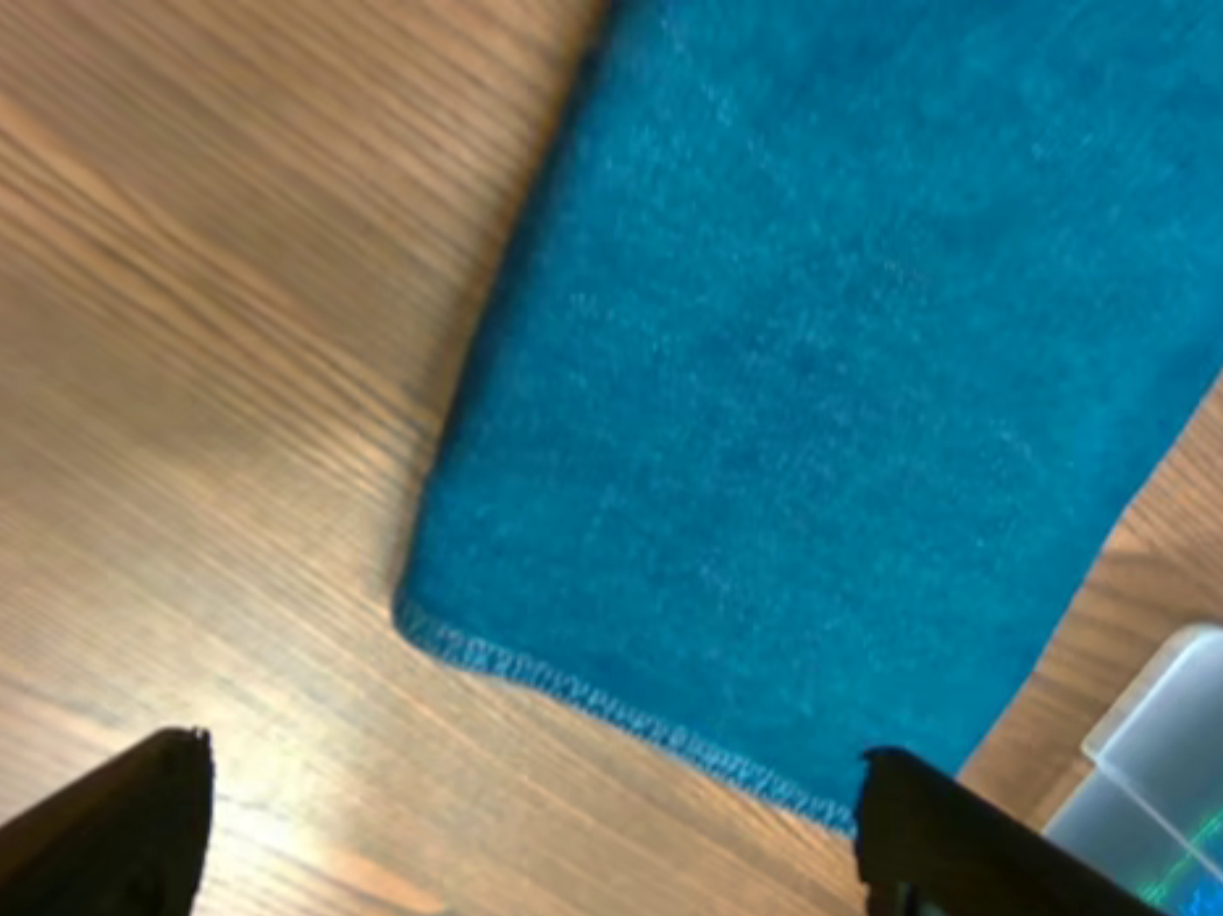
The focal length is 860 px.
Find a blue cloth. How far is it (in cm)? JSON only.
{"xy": [922, 224], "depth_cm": 24.0}
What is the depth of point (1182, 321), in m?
0.248
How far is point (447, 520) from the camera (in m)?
0.261
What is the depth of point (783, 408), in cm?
25.3
